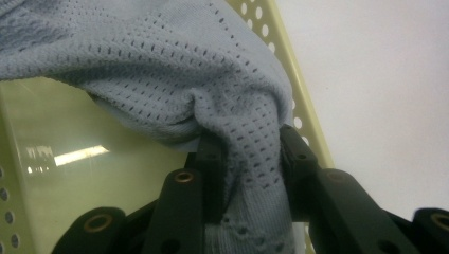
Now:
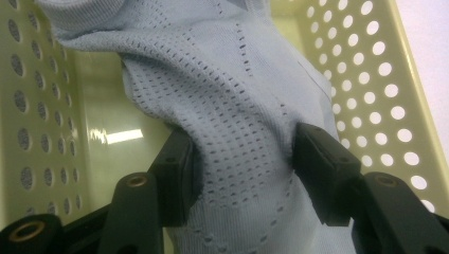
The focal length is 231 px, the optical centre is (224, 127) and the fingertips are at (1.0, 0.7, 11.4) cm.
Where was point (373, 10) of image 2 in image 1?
[262, 15]
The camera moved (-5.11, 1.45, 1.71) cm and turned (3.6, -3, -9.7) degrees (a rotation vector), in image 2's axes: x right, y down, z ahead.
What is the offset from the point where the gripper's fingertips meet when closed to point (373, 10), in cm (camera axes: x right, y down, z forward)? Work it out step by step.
Same point in image 1: (262, 15)
Lens distortion: small
Corrected for the turn = (262, 15) rotated by (-3.6, 3, 9.7) degrees = (290, 40)
Disparity in x = 290 - 373 = -83 px
Pixels from centre = 290 - 224 = 66 px
Depth = (focal length * move right - pixels from centre * move ahead) / disparity = (231 * (-5.11) - 66 * 1.71) / (-83) = (-1180.41 - 112.86) / (-83) = -1293.27 / (-83) = 15.6 cm
Right of the camera: about 10.2 cm
Down from the camera: about -8.1 cm
Offset = (right, down, depth) - fingertips = (10.2, -8.1, 15.6) - (1.0, 0.7, 11.4) = (9.2, -8.8, 4.2) cm
Between the fingers? no
